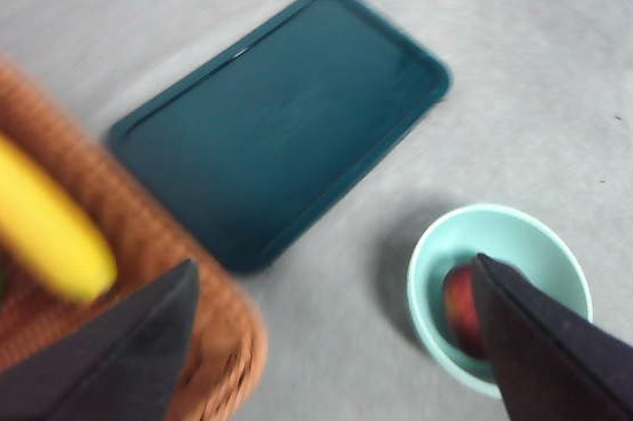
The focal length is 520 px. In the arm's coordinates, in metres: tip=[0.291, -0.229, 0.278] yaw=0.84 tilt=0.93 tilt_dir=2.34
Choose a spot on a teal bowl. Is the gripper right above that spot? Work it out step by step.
Teal bowl: pixel (501, 232)
Going straight down, the gripper lands at: (306, 402)
Error right in the picture ≈ 0.135 m
Error up in the picture ≈ 0.107 m
Picture right, in the arm's axes = (cos(yaw), sin(yaw)) = (cos(0.84), sin(0.84)) = (0.667, 0.745)
Picture up, in the arm's axes = (-sin(yaw), cos(yaw)) = (-0.745, 0.667)
Move = error right × picture right + error up × picture up = 0.135 × (0.667, 0.745) + 0.107 × (-0.745, 0.667) = (0.010, 0.172) m
Goal = tip + move = (0.291, -0.229) + (0.010, 0.172) = (0.301, -0.057) m
Distance to move = √(0.010² + 0.172²) = 0.172 m
Lined up (within 0.02 m)? 0.172 ≥ 0.02, so no
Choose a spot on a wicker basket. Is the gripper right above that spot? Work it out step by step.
Wicker basket: pixel (225, 363)
Going straight down, the gripper lands at: (306, 402)
Error right in the picture ≈ -0.048 m
Error up in the picture ≈ 0.015 m
Picture right, in the arm's axes = (cos(yaw), sin(yaw)) = (cos(0.84), sin(0.84)) = (0.667, 0.745)
Picture up, in the arm's axes = (-sin(yaw), cos(yaw)) = (-0.745, 0.667)
Move = error right × picture right + error up × picture up = -0.048 × (0.667, 0.745) + 0.015 × (-0.745, 0.667) = (-0.043, -0.026) m
Goal = tip + move = (0.291, -0.229) + (-0.043, -0.026) = (0.248, -0.255) m
Distance to move = √((-0.043)² + (-0.026)²) = 0.050 m
Lined up (within 0.02 m)? 0.050 ≥ 0.02, so no
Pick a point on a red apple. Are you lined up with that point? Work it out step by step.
Red apple: pixel (460, 306)
Going straight down, the gripper lands at: (306, 402)
Error right in the picture ≈ 0.096 m
Error up in the picture ≈ 0.053 m
Picture right, in the arm's axes = (cos(yaw), sin(yaw)) = (cos(0.84), sin(0.84)) = (0.667, 0.745)
Picture up, in the arm's axes = (-sin(yaw), cos(yaw)) = (-0.745, 0.667)
Move = error right × picture right + error up × picture up = 0.096 × (0.667, 0.745) + 0.053 × (-0.745, 0.667) = (0.025, 0.107) m
Goal = tip + move = (0.291, -0.229) + (0.025, 0.107) = (0.316, -0.122) m
Distance to move = √(0.025² + 0.107²) = 0.110 m
Lined up (within 0.02 m)? 0.110 ≥ 0.02, so no
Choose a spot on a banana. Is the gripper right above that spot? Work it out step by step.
Banana: pixel (13, 197)
Going straight down, the gripper lands at: (306, 402)
Error right in the picture ≈ -0.185 m
Error up in the picture ≈ 0.106 m
Picture right, in the arm's axes = (cos(yaw), sin(yaw)) = (cos(0.84), sin(0.84)) = (0.667, 0.745)
Picture up, in the arm's axes = (-sin(yaw), cos(yaw)) = (-0.745, 0.667)
Move = error right × picture right + error up × picture up = -0.185 × (0.667, 0.745) + 0.106 × (-0.745, 0.667) = (-0.202, -0.067) m
Goal = tip + move = (0.291, -0.229) + (-0.202, -0.067) = (0.089, -0.296) m
Distance to move = √((-0.202)² + (-0.067)²) = 0.213 m
Lined up (within 0.02 m)? 0.213 ≥ 0.02, so no
